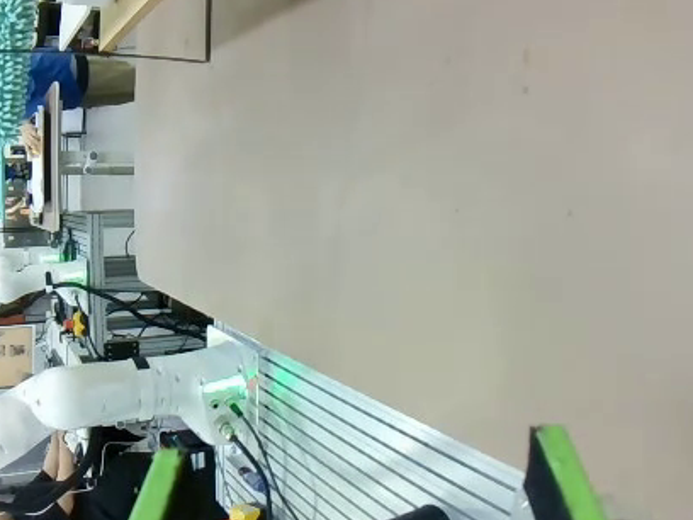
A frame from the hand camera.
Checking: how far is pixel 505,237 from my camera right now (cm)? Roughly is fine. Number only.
43
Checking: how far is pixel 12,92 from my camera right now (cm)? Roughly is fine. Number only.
82
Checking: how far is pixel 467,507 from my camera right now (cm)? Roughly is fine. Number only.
63
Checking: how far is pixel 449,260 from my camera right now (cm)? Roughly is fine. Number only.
48
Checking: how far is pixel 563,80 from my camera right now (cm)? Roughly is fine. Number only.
38
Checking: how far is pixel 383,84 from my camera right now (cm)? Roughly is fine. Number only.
53
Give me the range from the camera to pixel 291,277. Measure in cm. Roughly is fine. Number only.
68
